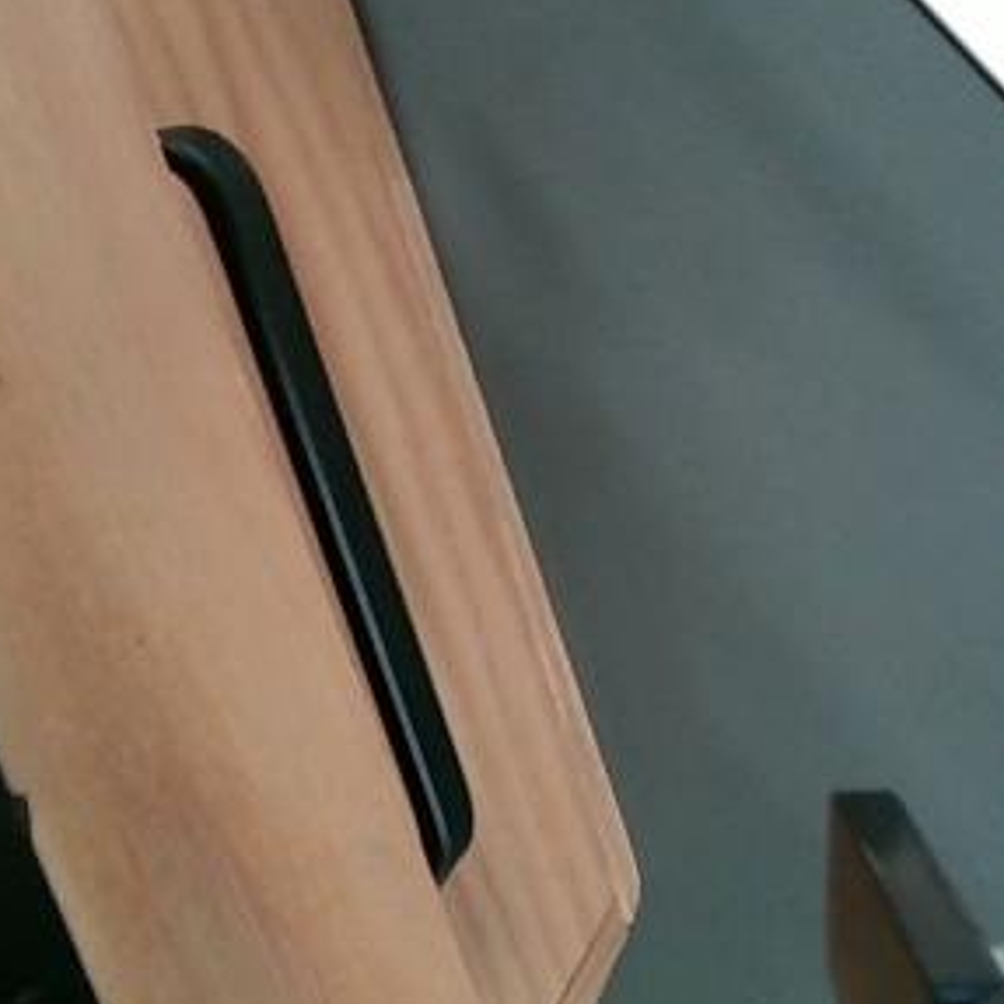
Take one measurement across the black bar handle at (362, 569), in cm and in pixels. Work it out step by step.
Physical size ≈ 15.6 cm
Edges: (198, 129), (465, 843)
Size in pixels = √((465 - 198)² + (843 - 129)²) = 762 px
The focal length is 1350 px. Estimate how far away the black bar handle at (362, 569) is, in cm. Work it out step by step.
Distance = focal length · physical size / size in pixels = 1350 · 15.6 / 762 = 27.6 cm
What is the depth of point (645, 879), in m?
0.42
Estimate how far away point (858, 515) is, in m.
0.36
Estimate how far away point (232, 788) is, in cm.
19.6
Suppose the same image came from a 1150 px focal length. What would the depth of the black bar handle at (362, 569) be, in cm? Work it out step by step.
Distance = focal length · physical size / size in pixels = 1150 · 15.6 / 762 = 23.5 cm
